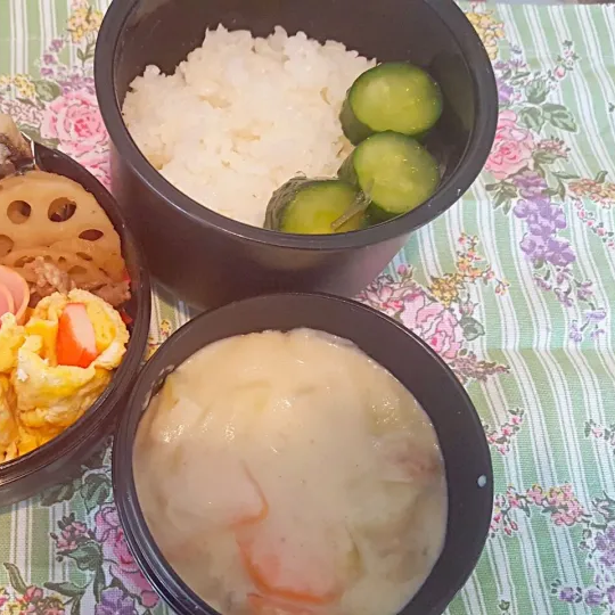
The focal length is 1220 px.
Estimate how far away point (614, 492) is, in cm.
37.4
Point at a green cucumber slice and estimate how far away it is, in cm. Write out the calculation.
Pixel: (391, 101)
Endpoints: (341, 115), (439, 90)
Span in the image = √((439 − 341)² + (115 − 90)²) = 101 px
Actual span ≈ 3.1 cm
Depth = focal length × actual span ÷ span in the image = 1220 × 3.1 ÷ 101 = 37.4 cm
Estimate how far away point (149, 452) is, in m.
0.334
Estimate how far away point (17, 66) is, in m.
0.439
